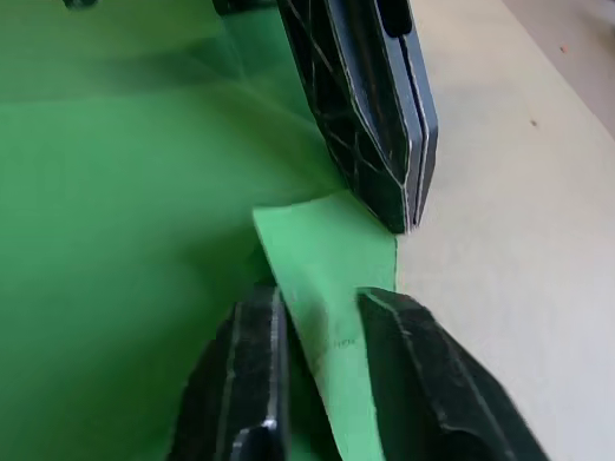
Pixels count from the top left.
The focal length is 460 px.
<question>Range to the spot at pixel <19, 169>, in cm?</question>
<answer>~9.9 centimetres</answer>
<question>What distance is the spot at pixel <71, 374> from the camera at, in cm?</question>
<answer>~8.4 centimetres</answer>
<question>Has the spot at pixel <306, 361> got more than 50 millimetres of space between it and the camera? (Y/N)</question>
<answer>Y</answer>
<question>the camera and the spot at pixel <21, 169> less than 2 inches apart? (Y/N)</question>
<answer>N</answer>
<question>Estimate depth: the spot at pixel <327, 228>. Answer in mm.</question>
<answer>~124 millimetres</answer>
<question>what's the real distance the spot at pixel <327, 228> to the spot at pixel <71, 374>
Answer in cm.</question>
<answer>~7.0 centimetres</answer>
